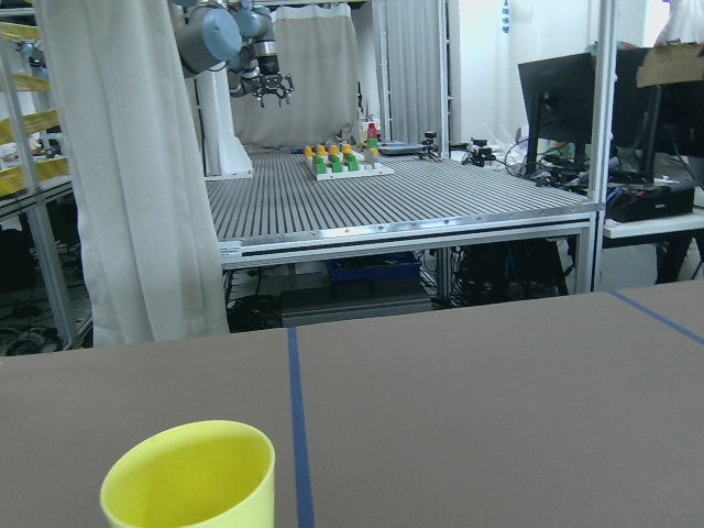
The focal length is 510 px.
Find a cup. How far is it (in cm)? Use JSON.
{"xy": [201, 473], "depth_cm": 27.2}
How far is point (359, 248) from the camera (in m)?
1.183
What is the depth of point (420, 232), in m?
1.201
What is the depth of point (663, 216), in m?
1.367
